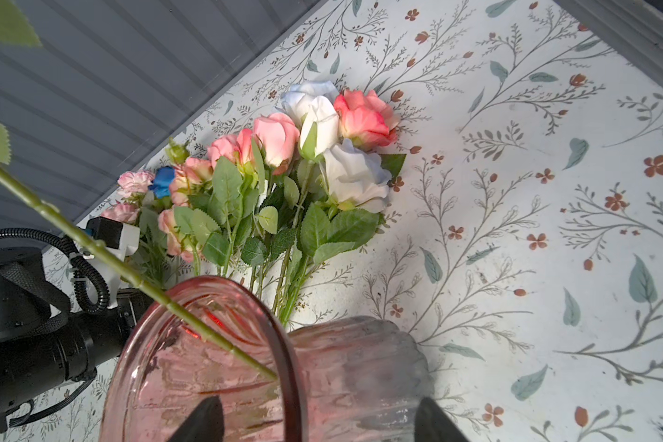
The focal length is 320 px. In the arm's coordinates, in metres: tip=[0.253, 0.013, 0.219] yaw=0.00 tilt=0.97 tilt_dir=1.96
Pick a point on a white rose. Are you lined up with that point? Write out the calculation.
White rose: at (357, 178)
Going straight down, the gripper lands at: (314, 415)
Gap right in the picture: about -0.037 m (as if seen from straight overhead; perspective puts the point's pixel right of the landing spot)
Gap up in the picture: about 0.171 m
Picture right, in the arm's axes = (cos(yaw), sin(yaw)) = (cos(0.00), sin(0.00)) = (1.000, 0.000)
Picture up, in the arm's axes = (-sin(yaw), cos(yaw)) = (0.000, 1.000)
Move = gap right * picture right + gap up * picture up = -0.037 * (1.000, 0.000) + 0.171 * (0.000, 1.000) = (-0.037, 0.171) m
Target = tip + move = (0.253, 0.013) + (-0.037, 0.171) = (0.216, 0.184) m
Distance to move = sqrt((-0.037)^2 + 0.171^2) = 0.175 m
Lined up (within 0.02 m)? 0.175 >= 0.02, so no
